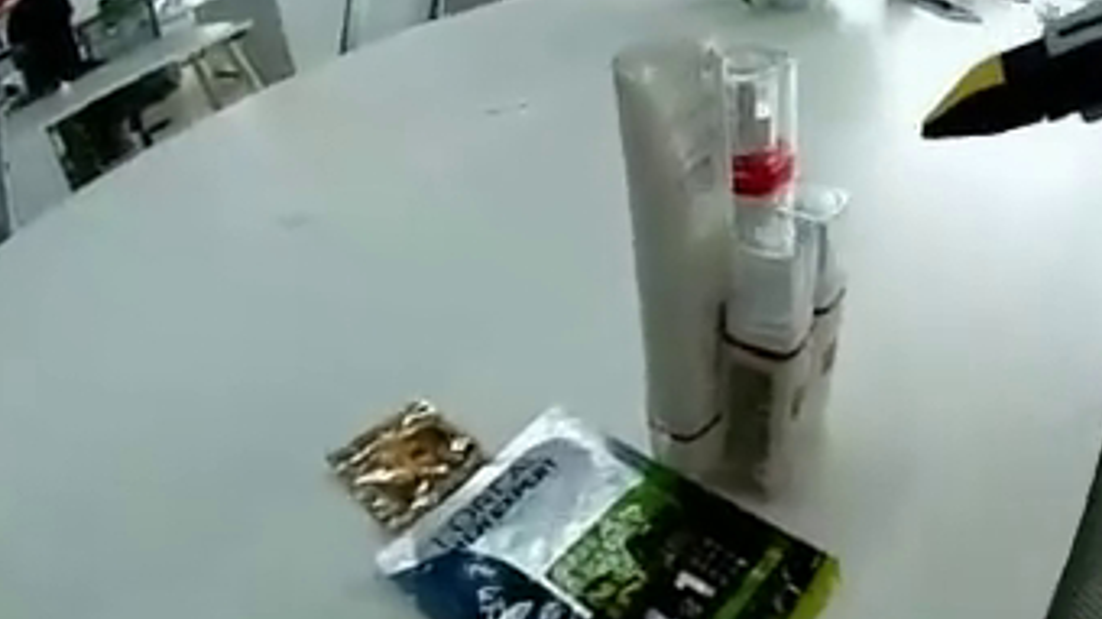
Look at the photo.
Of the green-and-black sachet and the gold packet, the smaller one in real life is the gold packet.
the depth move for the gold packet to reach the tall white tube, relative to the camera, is closer
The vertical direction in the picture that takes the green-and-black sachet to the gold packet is up.
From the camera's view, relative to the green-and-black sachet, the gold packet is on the left.
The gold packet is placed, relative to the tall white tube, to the left in this shot.
